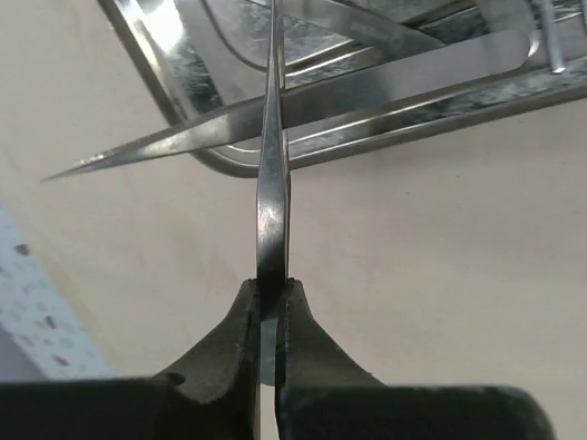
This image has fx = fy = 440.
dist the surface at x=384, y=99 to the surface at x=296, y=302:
8.8 cm
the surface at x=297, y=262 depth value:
23.6 cm
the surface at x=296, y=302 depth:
11.8 cm
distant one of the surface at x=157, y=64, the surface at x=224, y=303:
The surface at x=224, y=303
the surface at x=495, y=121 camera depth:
15.5 cm
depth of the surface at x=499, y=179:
16.7 cm
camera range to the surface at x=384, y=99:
16.2 cm
